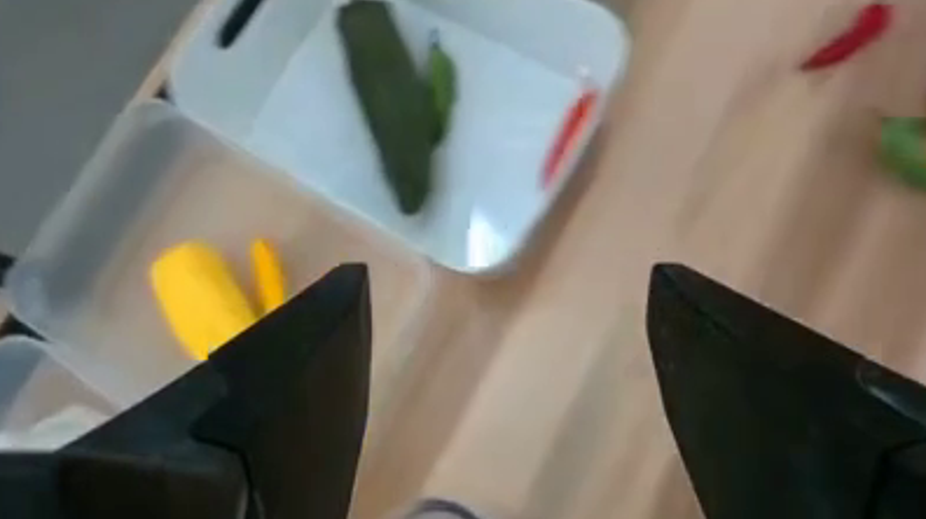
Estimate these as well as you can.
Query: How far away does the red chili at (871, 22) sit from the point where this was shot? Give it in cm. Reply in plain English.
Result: 39.8 cm from the camera.
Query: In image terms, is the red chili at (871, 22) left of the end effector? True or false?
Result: false
